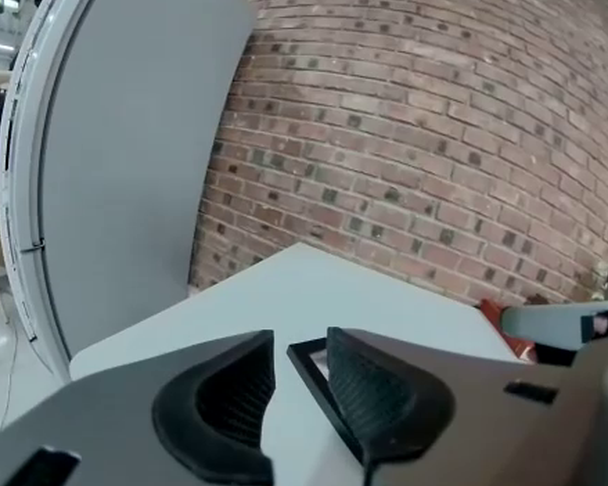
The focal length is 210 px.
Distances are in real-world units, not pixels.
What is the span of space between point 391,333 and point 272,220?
493 millimetres

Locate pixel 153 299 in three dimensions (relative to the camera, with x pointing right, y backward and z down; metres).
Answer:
(-0.512, -0.611, 0.199)

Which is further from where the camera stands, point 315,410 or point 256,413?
point 315,410

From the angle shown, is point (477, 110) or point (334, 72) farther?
point (334, 72)

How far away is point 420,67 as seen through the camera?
45.1 centimetres

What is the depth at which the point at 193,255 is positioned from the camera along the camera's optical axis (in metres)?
0.819

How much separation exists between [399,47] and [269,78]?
434 mm

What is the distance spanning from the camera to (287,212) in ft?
2.162

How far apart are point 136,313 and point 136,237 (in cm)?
26.5

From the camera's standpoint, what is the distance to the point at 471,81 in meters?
0.411

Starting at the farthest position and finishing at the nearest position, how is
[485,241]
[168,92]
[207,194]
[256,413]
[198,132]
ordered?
[207,194]
[198,132]
[485,241]
[168,92]
[256,413]

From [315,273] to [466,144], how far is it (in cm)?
54.3

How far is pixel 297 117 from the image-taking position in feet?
1.947

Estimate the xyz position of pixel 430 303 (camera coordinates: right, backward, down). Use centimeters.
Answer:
(31.5, -47.2, 15.5)

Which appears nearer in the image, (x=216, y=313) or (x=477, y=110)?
(x=216, y=313)

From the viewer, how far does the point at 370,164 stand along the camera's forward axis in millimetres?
556

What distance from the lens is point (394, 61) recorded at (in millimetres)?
470

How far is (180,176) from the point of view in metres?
0.562

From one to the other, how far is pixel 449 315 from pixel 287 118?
72.2 cm

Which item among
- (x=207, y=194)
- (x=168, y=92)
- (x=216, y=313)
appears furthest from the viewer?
(x=207, y=194)

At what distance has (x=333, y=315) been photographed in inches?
12.63

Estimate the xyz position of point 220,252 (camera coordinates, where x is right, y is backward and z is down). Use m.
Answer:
(-0.317, -0.767, 0.039)

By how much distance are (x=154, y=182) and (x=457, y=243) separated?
860 mm
